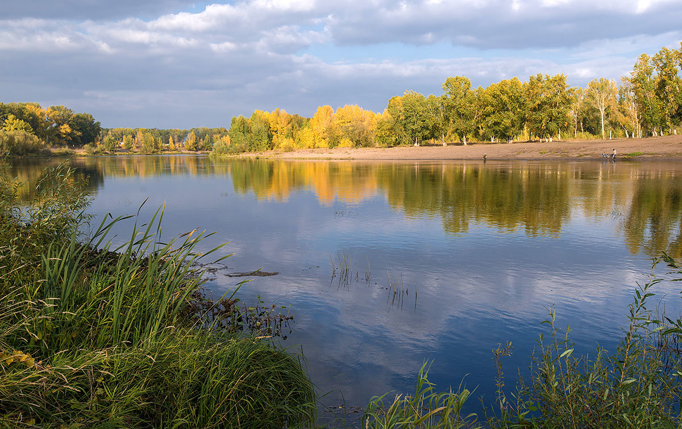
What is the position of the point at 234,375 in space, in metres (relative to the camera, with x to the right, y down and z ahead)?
(-1.14, 1.71, 4.92)

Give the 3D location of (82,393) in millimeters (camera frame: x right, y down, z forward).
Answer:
(-2364, 1635, 4215)

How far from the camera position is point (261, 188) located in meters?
34.6

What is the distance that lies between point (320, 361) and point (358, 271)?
494 cm

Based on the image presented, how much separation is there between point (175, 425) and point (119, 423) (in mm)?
496

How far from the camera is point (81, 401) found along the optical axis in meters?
4.16

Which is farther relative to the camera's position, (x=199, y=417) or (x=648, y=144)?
(x=648, y=144)

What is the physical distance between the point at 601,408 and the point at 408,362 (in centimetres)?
317

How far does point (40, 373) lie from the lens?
3.89 meters

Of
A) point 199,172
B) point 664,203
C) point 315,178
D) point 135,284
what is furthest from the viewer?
point 199,172

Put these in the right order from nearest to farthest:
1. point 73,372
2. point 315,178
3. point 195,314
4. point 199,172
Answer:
point 73,372 → point 195,314 → point 315,178 → point 199,172

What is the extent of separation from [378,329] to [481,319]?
6.64 ft

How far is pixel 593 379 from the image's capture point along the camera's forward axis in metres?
4.65

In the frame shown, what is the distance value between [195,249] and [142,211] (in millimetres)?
9827

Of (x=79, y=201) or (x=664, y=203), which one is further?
(x=664, y=203)

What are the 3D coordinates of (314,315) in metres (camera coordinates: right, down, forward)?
(-0.53, 1.98, 9.05)

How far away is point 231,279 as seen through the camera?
11.2 meters

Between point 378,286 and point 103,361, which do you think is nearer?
point 103,361

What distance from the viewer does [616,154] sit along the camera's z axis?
194 ft

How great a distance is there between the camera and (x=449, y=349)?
762 centimetres

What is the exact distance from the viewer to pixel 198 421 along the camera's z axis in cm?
447

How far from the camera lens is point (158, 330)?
5.65 m

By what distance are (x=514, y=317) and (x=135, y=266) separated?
6.73 meters
